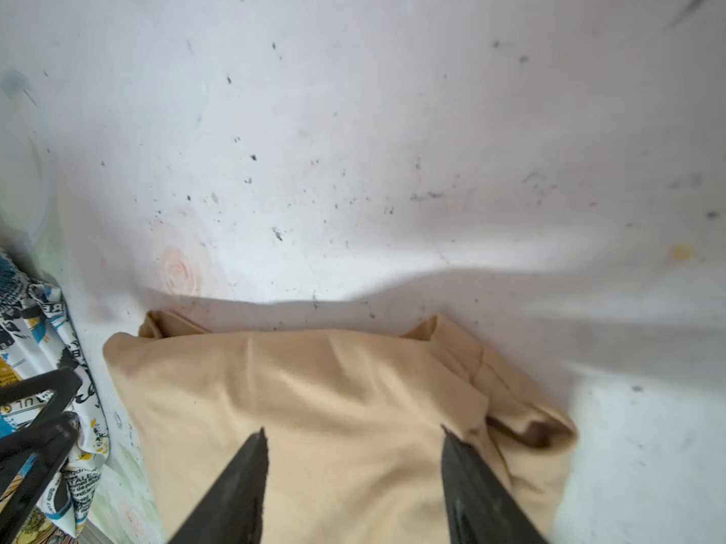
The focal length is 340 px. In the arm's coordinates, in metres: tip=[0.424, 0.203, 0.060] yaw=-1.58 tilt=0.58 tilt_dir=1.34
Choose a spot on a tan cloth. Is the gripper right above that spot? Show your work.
Tan cloth: at (352, 398)
Going straight down, the gripper lands at: (385, 404)
Gap right in the image: about -0.011 m
Gap up in the image: about -0.003 m
Image right, in the arm's axes = (cos(yaw), sin(yaw)) = (cos(-1.58), sin(-1.58)) = (-0.009, -1.000)
Image up, in the arm's axes = (-sin(yaw), cos(yaw)) = (1.000, -0.009)
Move = gap right * image right + gap up * image up = -0.011 * (-0.009, -1.000) + (-0.003) * (1.000, -0.009) = (-0.003, 0.011) m
Goal = tip + move = (0.424, 0.203) + (-0.003, 0.011) = (0.421, 0.214) m
Distance to move = sqrt((-0.003)^2 + 0.011^2) = 0.011 m
Lined up (within 0.02 m)? 0.011 < 0.02, so yes
